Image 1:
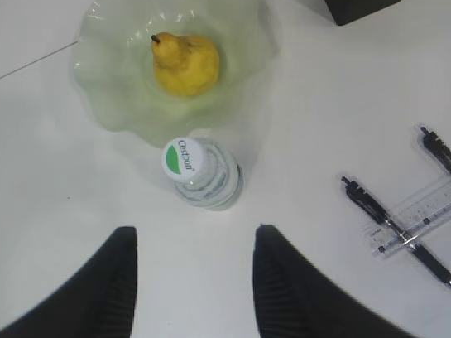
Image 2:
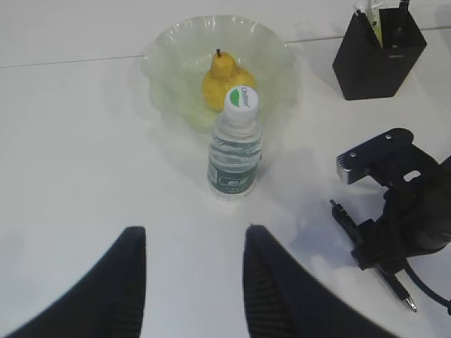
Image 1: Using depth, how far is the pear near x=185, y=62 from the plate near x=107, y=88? roughly 10.6 centimeters
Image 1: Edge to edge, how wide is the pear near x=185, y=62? roughly 7.0 centimeters
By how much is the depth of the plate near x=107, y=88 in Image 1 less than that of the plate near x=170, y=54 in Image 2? 13.7 centimeters
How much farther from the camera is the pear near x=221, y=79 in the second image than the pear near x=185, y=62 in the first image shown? 12.1 centimeters
